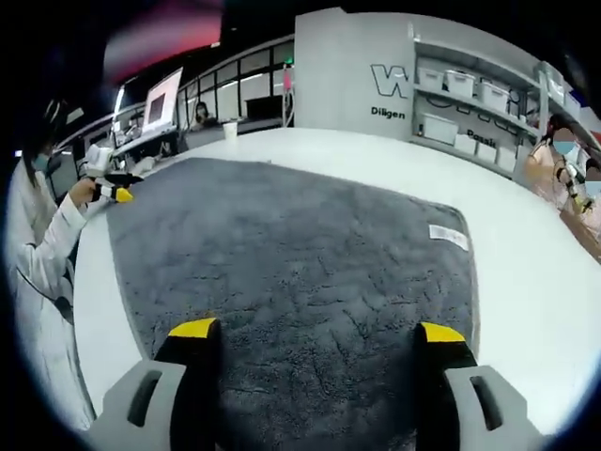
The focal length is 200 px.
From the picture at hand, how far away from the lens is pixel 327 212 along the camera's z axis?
0.741ft

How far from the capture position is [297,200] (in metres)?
0.252

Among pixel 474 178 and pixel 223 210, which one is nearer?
pixel 223 210

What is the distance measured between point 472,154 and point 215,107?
576.6 centimetres

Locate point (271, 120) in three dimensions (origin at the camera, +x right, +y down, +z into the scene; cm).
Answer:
(-57.0, -164.0, 250.1)

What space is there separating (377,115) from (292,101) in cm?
119.1

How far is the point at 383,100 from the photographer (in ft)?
6.683

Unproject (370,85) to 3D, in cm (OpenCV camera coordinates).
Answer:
(78.1, -197.1, 199.6)

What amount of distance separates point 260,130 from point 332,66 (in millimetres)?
1400

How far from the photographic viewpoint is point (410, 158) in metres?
0.523

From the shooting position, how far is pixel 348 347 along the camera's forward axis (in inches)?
3.97

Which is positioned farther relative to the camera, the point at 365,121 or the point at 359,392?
the point at 365,121

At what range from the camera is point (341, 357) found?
9.5 centimetres

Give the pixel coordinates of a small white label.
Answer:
(449, 236)

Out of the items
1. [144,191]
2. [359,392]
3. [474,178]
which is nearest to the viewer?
[359,392]

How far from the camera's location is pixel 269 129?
2527 mm

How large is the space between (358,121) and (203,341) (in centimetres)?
287.7

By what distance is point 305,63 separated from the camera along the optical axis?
2092mm
